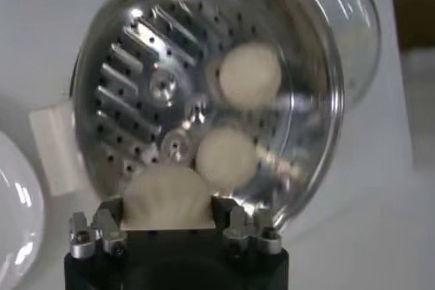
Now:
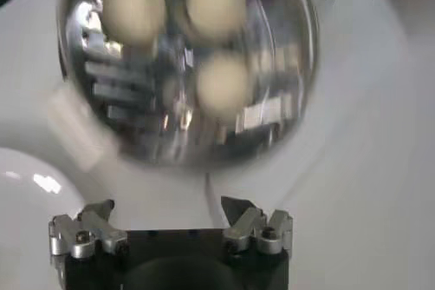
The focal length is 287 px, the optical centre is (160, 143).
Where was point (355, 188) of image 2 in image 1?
[306, 284]
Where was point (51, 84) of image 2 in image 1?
[60, 76]
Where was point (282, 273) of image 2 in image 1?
on the gripper
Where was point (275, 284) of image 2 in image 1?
on the gripper
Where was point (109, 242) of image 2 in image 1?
on the gripper
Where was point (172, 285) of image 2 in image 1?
on the gripper
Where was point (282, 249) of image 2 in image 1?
on the gripper
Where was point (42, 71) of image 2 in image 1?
[57, 60]
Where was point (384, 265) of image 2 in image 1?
out of view
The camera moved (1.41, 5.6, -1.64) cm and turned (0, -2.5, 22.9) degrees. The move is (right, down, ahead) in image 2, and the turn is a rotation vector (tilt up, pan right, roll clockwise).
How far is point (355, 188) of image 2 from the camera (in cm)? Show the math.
Same point in image 1: (306, 284)
Lens distortion: small
Without the rotation = (306, 284) rotated by (0, 2.5, -22.9) degrees = (367, 216)
Shift in y = 216 − 188 = 28 px
Pixels from centre = 216 − 143 = 73 px
Depth = (focal length × move down − pixels from centre × move ahead) / shift = (287 × 5.6 − 73 × (-1.64)) / 28 = (1607.2 − (-119.72)) / 28 = 1726.92 / 28 = 61.7 cm
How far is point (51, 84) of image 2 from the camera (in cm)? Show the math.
Same point in image 1: (60, 76)
Lens distortion: small
Without the rotation = (60, 76) rotated by (0, 2.5, -22.9) degrees = (56, 118)
Shift in y = 118 − 84 = 34 px
Pixels from centre = 118 − 143 = -25 px
Depth = (focal length × move down − pixels from centre × move ahead) / shift = (287 × 5.6 − (-25) × (-1.64)) / 34 = (1607.2 − 41) / 34 = 1566.2 / 34 = 46.1 cm
